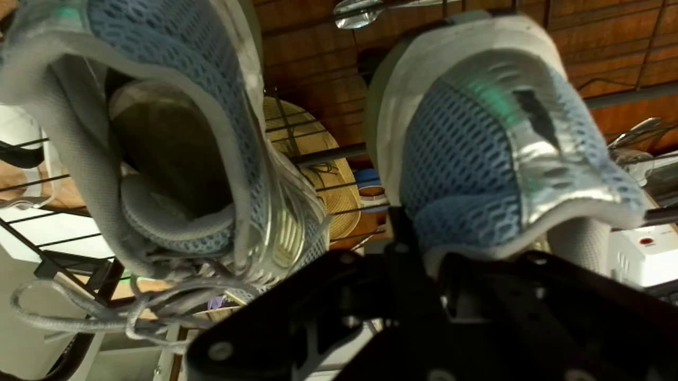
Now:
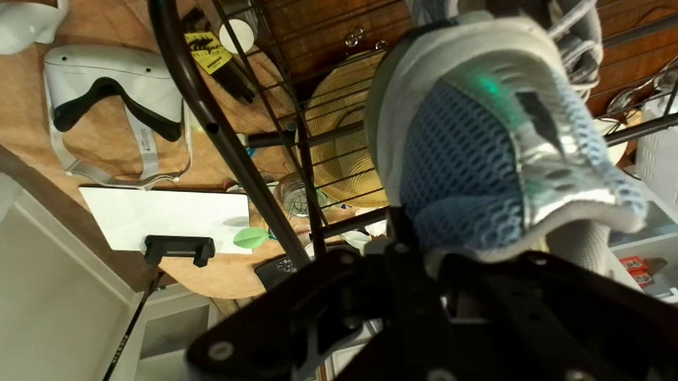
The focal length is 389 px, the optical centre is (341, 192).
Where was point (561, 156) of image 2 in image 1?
moved
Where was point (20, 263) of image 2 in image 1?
out of view
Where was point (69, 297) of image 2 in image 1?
[33, 280]
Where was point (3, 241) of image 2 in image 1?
out of view
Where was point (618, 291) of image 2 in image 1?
on the gripper
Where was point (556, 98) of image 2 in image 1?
moved
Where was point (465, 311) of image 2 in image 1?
on the gripper
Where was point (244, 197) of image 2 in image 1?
hidden
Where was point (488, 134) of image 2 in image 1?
moved
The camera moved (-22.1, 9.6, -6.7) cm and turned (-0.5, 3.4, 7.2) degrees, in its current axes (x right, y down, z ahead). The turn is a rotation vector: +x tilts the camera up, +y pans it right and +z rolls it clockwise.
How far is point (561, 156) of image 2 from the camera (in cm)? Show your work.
Same point in image 1: it moved, so can't triangulate
Depth by eye ≈ 11.5 cm
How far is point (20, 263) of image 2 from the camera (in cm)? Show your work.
Same point in image 1: out of view, so can't triangulate
Depth by eye ≈ 158.1 cm
